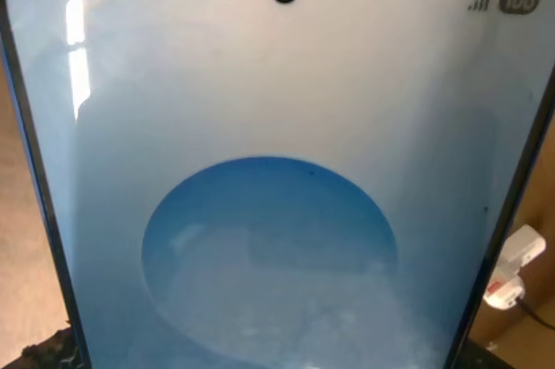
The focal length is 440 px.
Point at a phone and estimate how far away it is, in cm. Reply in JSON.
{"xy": [283, 111], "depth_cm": 6.3}
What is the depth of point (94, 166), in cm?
6.7
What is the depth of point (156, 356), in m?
0.08
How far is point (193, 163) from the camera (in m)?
0.07
